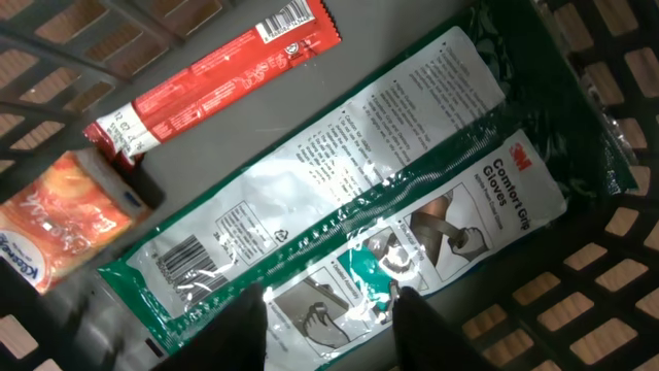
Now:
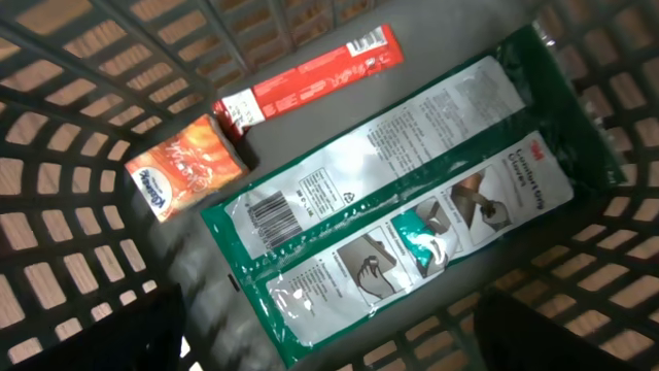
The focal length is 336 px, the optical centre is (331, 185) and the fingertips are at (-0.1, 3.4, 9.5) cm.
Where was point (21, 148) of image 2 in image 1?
out of view
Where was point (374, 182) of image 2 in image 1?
[311, 214]
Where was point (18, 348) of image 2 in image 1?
out of view
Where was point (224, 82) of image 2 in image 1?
[91, 100]
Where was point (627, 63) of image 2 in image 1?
[652, 33]
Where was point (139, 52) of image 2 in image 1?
out of view
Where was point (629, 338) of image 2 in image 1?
out of view
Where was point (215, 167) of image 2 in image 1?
[94, 221]
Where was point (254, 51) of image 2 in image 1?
[114, 55]
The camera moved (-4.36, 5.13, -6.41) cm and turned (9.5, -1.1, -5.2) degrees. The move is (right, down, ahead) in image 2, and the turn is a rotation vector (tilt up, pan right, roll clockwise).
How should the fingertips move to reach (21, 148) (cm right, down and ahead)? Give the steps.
Match in image 1: out of view, so can't triangulate
Depth by eye ≈ 18.4 cm
Right of the camera ≈ -17.3 cm
Down from the camera ≈ -2.1 cm
Offset = (right, down, depth) - fingertips = (-17.3, -2.1, 18.4) - (-0.1, 3.4, 9.5) = (-17.2, -5.5, 8.9) cm
Between the fingers? no
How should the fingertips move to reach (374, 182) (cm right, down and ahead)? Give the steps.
Match in image 1: (311, 214)
Lens distortion: small
With the camera's turn undone = (311, 214) rotated by (-9.5, 1.1, 5.2) degrees = (312, 270)
Parallax in y = 270 - 182 = 88 px
Pixels from centre = 270 - 185 = 85 px
Depth = (focal length × move down - pixels from centre × move ahead) / parallax = (336 × 5.13 - 85 × (-6.41)) / 88 = (1723.68 - (-544.85)) / 88 = 2268.53 / 88 = 25.8 cm
Right of the camera = (x - centre x) × depth / focal length = (374 - 331) × 25.8 / 336 = 3.3 cm
Down from the camera = (y - centre y) × depth / focal length = (182 - 185) × 25.8 / 336 = -0.2 cm
Offset = (right, down, depth) - fingertips = (3.3, -0.2, 25.8) - (-0.1, 3.4, 9.5) = (3.4, -3.6, 16.3) cm
Between the fingers? no
